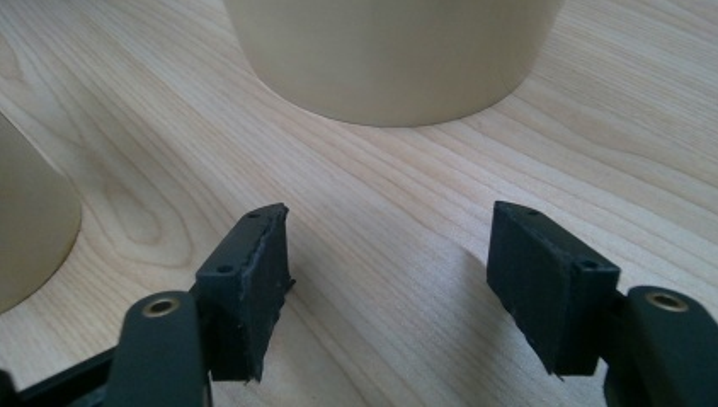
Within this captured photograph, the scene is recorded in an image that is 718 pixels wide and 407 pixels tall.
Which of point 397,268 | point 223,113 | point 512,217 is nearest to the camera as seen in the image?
point 512,217

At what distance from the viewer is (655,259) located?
110mm

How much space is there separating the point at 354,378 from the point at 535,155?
0.095m

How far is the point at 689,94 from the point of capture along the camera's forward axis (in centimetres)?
14.5

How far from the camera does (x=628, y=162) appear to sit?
0.128m

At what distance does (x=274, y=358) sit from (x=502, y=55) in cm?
11.7

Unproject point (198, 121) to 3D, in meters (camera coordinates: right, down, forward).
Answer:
(-0.060, -0.031, 0.138)

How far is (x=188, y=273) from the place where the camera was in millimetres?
107

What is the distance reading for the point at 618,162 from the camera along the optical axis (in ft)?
0.419

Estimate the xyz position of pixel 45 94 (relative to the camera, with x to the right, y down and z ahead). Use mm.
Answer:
(-125, -43, 145)

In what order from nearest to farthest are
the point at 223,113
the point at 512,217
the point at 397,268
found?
the point at 512,217 < the point at 397,268 < the point at 223,113

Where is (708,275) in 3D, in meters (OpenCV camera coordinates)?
(0.102, 0.021, 0.107)

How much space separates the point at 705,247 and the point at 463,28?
9.8cm

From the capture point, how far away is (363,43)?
10.9 cm

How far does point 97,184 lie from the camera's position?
12.3 centimetres

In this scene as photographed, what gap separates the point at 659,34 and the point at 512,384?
0.170m

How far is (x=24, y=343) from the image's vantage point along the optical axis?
0.319ft

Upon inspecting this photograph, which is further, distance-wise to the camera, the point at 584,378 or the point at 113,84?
the point at 113,84

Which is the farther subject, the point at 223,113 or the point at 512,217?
the point at 223,113

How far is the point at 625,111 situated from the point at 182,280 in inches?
6.55

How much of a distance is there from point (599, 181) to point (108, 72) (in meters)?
0.193

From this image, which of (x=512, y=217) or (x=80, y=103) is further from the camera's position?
(x=80, y=103)

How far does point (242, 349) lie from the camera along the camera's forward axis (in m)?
0.063
